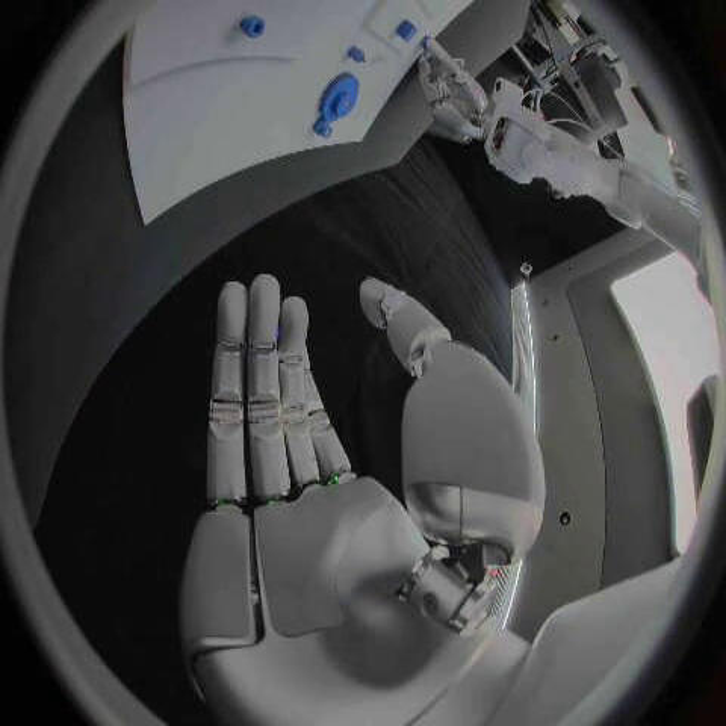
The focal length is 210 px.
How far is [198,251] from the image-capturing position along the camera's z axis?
0.21 metres

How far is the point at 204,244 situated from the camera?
0.701ft

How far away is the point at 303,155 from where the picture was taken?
245 millimetres

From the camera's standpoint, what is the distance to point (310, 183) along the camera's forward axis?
1.110 ft

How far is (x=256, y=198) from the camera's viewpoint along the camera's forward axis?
0.796 feet

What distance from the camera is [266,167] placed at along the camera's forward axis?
0.676 ft

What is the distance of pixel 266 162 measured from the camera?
0.655ft
